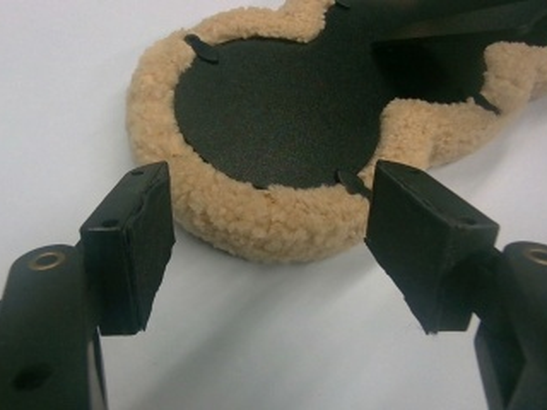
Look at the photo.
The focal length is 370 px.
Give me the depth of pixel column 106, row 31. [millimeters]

Maybe 206 millimeters.

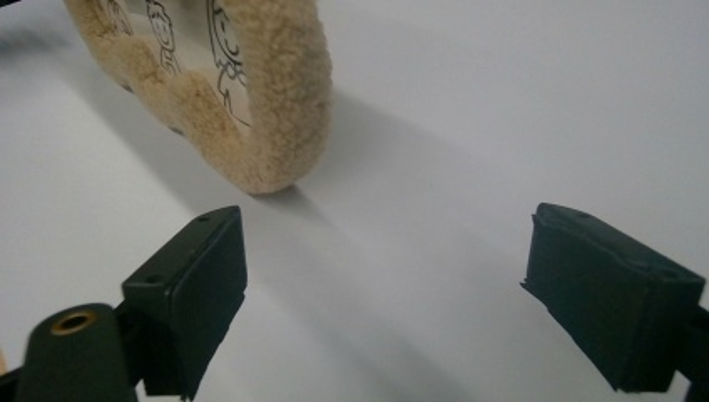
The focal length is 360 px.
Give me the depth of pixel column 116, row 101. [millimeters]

Maybe 287 millimeters.

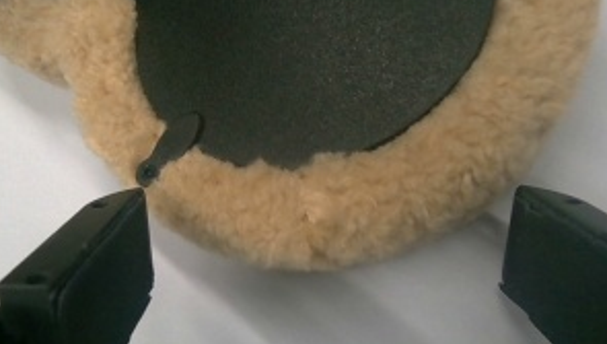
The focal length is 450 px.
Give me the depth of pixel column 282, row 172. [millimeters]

Maybe 85 millimeters.

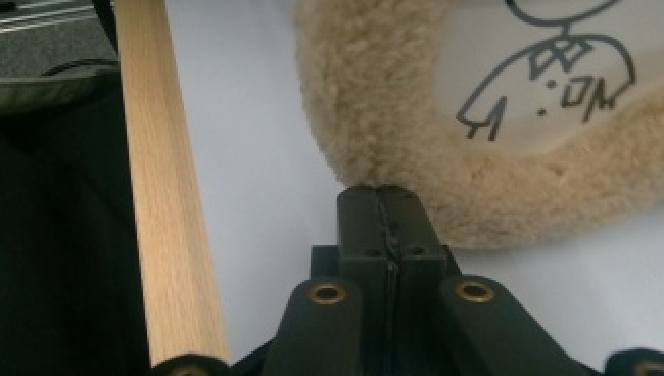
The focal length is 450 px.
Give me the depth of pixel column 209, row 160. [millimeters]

Maybe 159 millimeters.

